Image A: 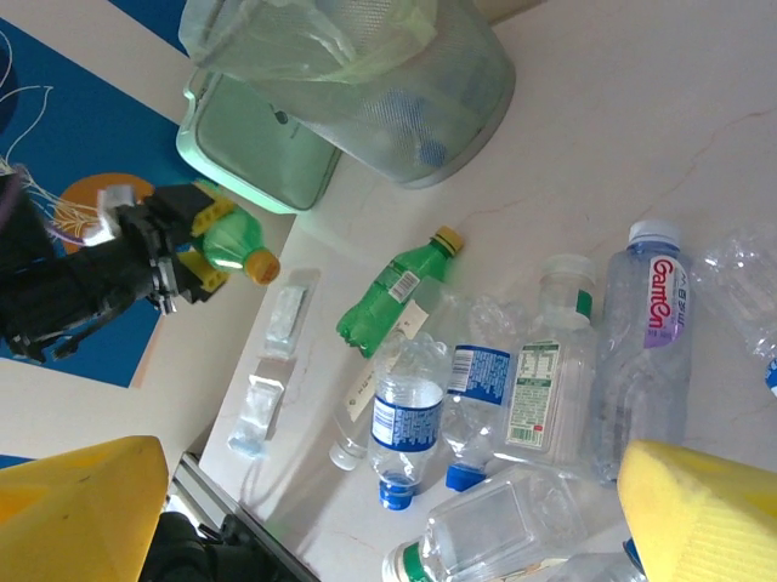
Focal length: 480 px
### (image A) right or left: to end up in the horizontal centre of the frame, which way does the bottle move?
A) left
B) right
A

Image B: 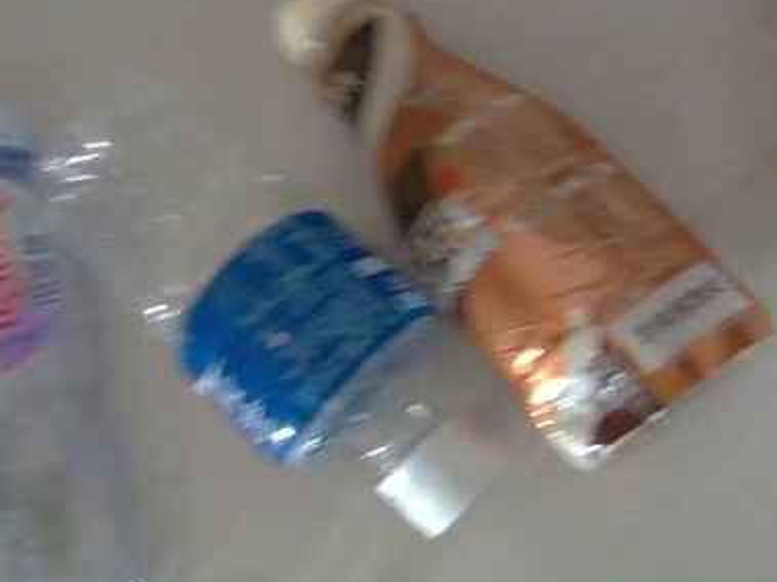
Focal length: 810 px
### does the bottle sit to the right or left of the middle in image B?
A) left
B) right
A

